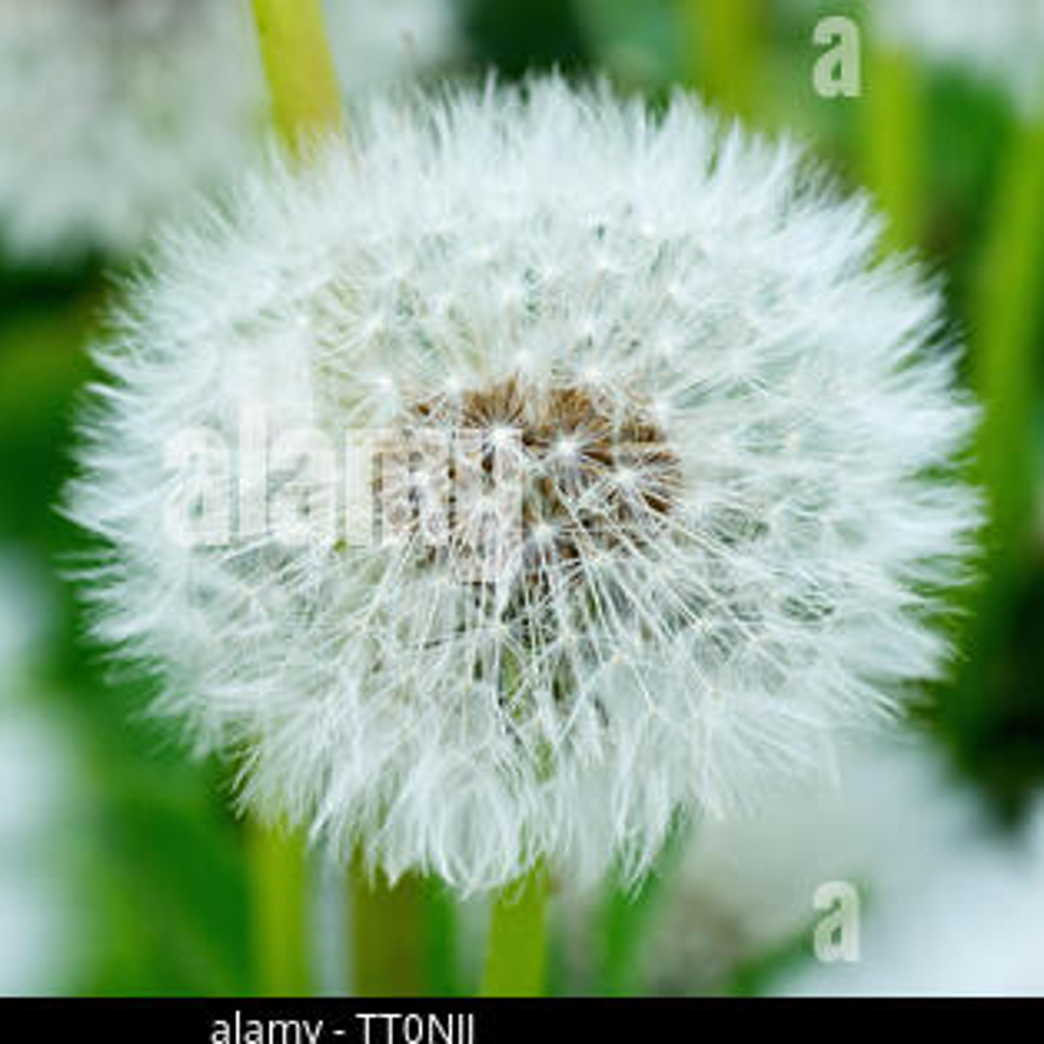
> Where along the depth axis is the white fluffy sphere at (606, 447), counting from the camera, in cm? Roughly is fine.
18 centimeters
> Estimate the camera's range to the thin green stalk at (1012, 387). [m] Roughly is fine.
0.24 meters
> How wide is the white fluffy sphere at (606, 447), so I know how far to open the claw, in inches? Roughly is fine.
2 inches
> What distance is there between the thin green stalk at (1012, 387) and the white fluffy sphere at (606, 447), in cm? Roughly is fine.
7 centimeters
